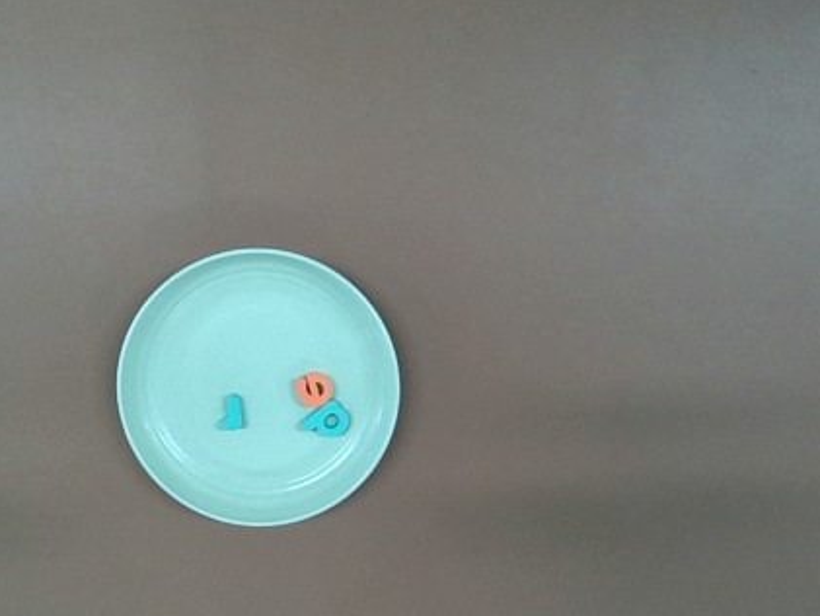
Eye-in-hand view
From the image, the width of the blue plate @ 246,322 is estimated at 19.8 cm.
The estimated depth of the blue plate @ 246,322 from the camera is 54.3 cm.
